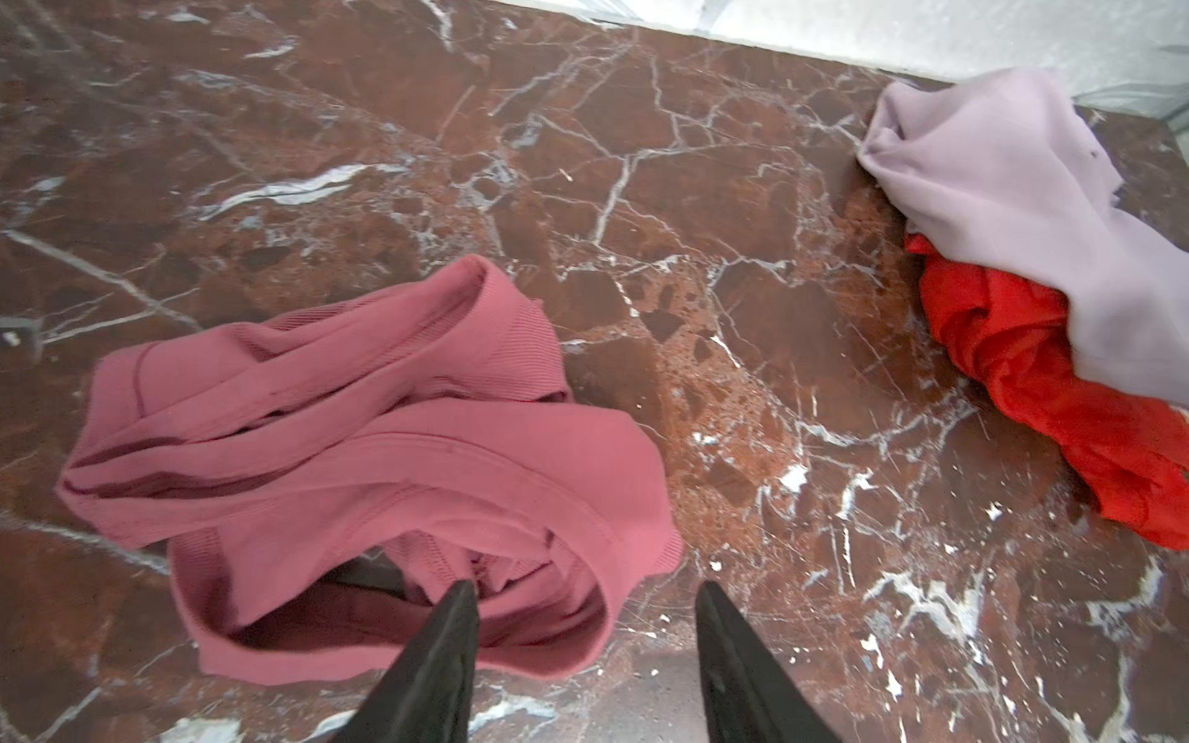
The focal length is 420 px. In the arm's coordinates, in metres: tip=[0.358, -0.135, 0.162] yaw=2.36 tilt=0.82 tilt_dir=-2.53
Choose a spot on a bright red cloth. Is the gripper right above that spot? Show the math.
Bright red cloth: pixel (1042, 386)
Going straight down, the gripper lands at: (541, 566)
Offset right in the image: about 0.345 m
Offset up in the image: about 0.102 m
Image right, in the arm's axes = (cos(yaw), sin(yaw)) = (cos(2.36), sin(2.36)) = (-0.710, 0.704)
Image up, in the arm's axes = (-sin(yaw), cos(yaw)) = (-0.704, -0.710)
Move = offset right * image right + offset up * image up = 0.345 * (-0.710, 0.704) + 0.102 * (-0.704, -0.710) = (-0.317, 0.170) m
Goal = tip + move = (0.358, -0.135) + (-0.317, 0.170) = (0.041, 0.035) m
Length of the move = sqrt((-0.317)^2 + 0.170^2) = 0.360 m
Lined up (within 0.02 m)? 0.360 >= 0.02, so no
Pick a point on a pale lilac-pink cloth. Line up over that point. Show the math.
Pale lilac-pink cloth: pixel (1004, 193)
Going straight down, the gripper lands at: (541, 566)
Offset right in the image: about 0.301 m
Offset up in the image: about 0.215 m
Image right, in the arm's axes = (cos(yaw), sin(yaw)) = (cos(2.36), sin(2.36)) = (-0.710, 0.704)
Image up, in the arm's axes = (-sin(yaw), cos(yaw)) = (-0.704, -0.710)
Move = offset right * image right + offset up * image up = 0.301 * (-0.710, 0.704) + 0.215 * (-0.704, -0.710) = (-0.365, 0.059) m
Goal = tip + move = (0.358, -0.135) + (-0.365, 0.059) = (-0.007, -0.076) m
Length of the move = sqrt((-0.365)^2 + 0.059^2) = 0.370 m
Lined up to begin with (within 0.02 m)? 0.370 >= 0.02, so no
